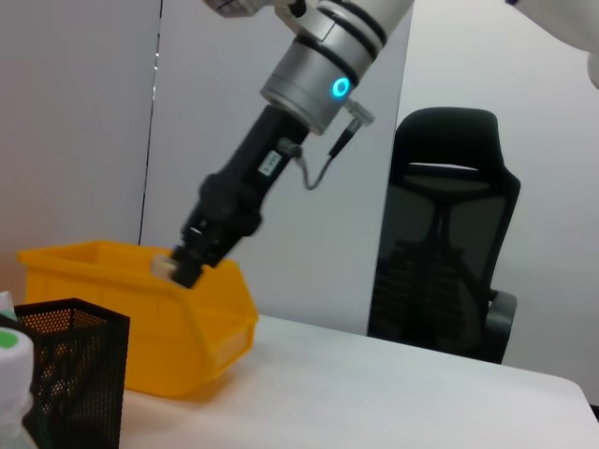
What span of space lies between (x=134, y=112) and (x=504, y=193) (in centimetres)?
129.1

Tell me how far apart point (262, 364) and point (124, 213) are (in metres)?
0.36

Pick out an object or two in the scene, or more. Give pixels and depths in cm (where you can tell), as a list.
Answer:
- eraser (167, 267)
- black office chair (449, 243): 187.6 cm

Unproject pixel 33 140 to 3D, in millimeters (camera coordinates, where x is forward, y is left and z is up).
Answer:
(634, 286, 95)

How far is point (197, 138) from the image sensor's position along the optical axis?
935 millimetres

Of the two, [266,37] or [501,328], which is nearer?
[266,37]

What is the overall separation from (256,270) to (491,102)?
190.5cm

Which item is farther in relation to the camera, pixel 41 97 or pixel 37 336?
pixel 41 97

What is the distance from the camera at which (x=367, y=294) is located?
0.89 metres

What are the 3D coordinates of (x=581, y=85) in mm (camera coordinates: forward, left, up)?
(2403, -1204, 591)

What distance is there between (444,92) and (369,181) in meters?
1.80

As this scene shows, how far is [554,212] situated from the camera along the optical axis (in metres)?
2.52

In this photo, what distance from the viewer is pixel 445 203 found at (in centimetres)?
190.5

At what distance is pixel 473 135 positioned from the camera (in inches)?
71.82

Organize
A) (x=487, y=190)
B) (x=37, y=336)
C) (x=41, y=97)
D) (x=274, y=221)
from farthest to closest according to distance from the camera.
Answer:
1. (x=487, y=190)
2. (x=274, y=221)
3. (x=41, y=97)
4. (x=37, y=336)

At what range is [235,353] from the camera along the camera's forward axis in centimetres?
60.3

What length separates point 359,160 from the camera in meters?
0.88

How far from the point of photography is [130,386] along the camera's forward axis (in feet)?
1.86
